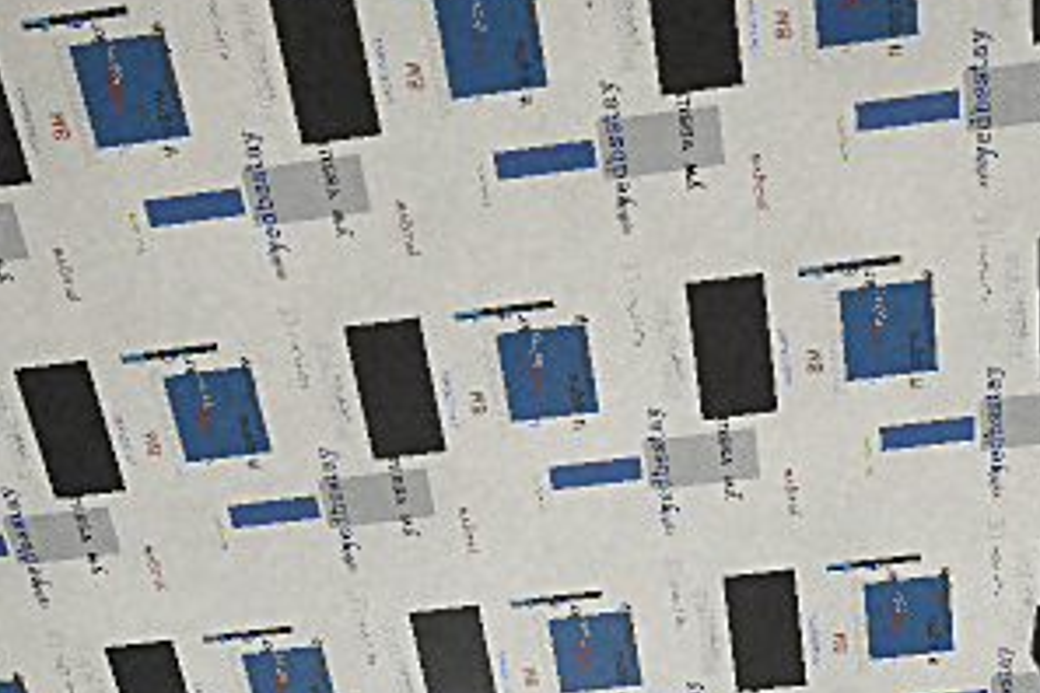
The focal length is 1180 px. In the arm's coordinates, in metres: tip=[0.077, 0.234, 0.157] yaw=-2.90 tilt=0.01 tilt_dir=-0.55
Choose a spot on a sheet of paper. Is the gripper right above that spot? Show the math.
Sheet of paper: at (439, 222)
Where the gripper would land: (539, 278)
Offset right in the image ≈ -0.017 m
Offset up in the image ≈ 0.010 m
Image right, in the arm's axes = (cos(yaw), sin(yaw)) = (cos(-2.90), sin(-2.90)) = (-0.971, -0.239)
Image up, in the arm's axes = (-sin(yaw), cos(yaw)) = (0.239, -0.971)
Move = offset right × image right + offset up × image up = -0.017 × (-0.971, -0.239) + 0.010 × (0.239, -0.971) = (0.019, -0.006) m
Goal = tip + move = (0.077, 0.234) + (0.019, -0.006) = (0.096, 0.228) m
Length of the move = √(0.019² + (-0.006)²) = 0.01992 m
Lined up (within 0.02 m)? 0.01992 < 0.02, so yes
